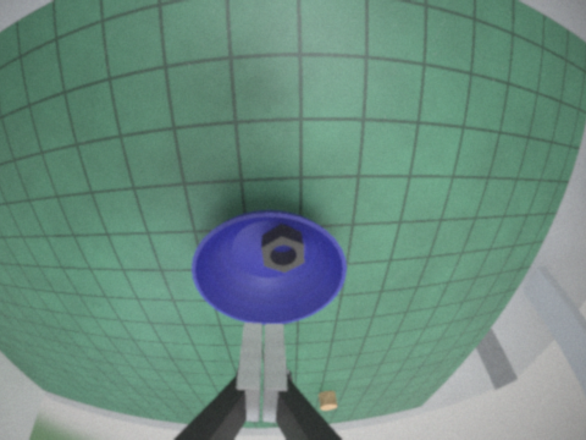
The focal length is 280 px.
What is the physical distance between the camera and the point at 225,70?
0.160m

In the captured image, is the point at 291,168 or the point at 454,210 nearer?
the point at 291,168

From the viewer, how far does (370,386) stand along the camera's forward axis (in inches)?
17.22

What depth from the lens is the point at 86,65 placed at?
0.463 ft

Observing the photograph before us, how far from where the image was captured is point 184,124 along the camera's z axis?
0.177 meters

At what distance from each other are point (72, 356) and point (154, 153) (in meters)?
0.447

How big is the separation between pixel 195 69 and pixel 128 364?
436 mm

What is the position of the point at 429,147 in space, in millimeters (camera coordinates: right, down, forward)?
(107, -57, 200)

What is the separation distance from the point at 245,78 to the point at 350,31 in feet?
0.248

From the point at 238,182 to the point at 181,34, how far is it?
4.48 inches

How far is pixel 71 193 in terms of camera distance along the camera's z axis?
19.5 cm

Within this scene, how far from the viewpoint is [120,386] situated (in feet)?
1.364

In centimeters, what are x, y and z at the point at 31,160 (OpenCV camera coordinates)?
(-23.3, -5.4, 17.1)

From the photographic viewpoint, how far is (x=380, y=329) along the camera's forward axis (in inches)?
12.89

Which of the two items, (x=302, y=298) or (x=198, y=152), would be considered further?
(x=302, y=298)

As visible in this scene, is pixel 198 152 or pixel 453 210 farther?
pixel 453 210

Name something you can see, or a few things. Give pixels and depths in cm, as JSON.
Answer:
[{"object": "nut", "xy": [282, 257], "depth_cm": 23.1}, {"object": "cylinder", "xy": [327, 400], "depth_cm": 41.2}, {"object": "bowl", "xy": [258, 286], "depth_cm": 25.3}]

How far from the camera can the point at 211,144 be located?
0.615 ft
